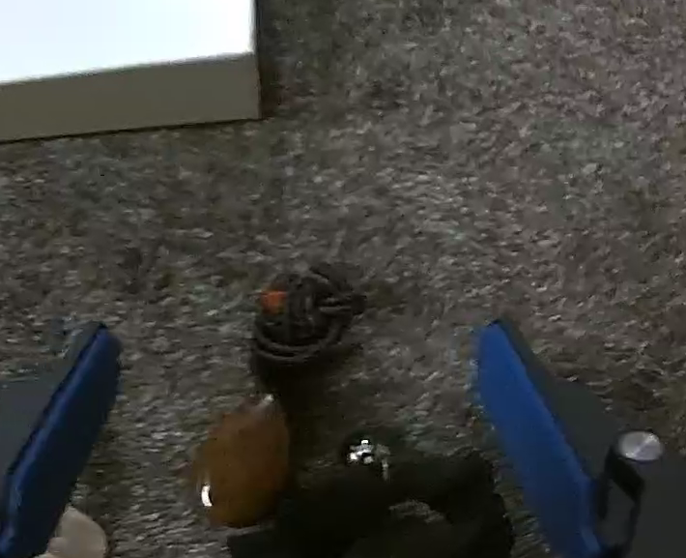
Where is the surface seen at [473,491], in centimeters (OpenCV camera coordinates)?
(3.2, 5.3, 13.9)

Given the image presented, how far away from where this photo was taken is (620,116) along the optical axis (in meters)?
0.199

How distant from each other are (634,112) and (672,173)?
0.091ft

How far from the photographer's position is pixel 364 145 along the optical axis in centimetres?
18.8

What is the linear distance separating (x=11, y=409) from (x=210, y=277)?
0.094 metres

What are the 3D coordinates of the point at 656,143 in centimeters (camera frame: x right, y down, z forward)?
(11.7, -4.5, 19.6)

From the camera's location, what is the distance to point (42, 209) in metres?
0.175

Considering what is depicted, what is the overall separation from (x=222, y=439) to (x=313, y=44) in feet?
0.452

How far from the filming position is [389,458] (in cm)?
15.0

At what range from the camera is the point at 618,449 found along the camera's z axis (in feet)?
0.259

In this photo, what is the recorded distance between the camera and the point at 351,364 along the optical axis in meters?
0.166

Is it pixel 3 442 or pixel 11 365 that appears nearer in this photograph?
pixel 3 442

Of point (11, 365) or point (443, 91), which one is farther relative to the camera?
point (443, 91)

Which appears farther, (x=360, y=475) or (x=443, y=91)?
(x=443, y=91)

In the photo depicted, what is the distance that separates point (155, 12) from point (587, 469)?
0.207 meters

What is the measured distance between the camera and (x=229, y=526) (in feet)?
0.485

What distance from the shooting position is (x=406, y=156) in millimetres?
188
